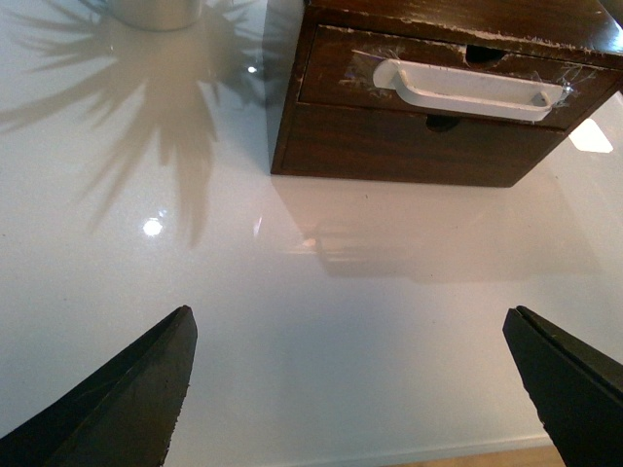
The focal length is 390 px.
### How far does the camera sit from the drawer seen at [334, 141]? Reply in plain English.
In camera coordinates, the drawer seen at [334, 141] has a depth of 0.418 m.

